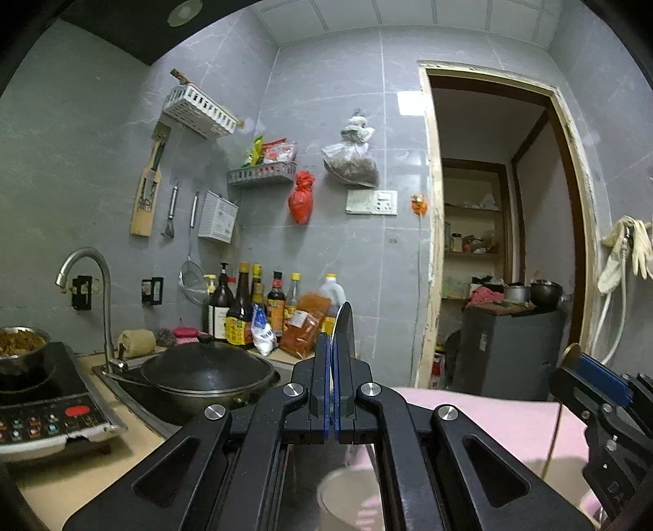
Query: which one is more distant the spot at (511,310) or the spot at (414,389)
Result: spot at (511,310)
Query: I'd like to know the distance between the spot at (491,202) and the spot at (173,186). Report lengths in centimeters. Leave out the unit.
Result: 223
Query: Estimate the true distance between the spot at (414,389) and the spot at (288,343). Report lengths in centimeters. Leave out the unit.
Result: 40
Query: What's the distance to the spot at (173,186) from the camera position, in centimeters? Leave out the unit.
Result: 63
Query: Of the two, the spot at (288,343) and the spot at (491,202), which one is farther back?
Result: spot at (491,202)
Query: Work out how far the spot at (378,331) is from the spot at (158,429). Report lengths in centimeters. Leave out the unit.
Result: 69
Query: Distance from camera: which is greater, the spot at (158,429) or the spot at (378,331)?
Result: spot at (378,331)
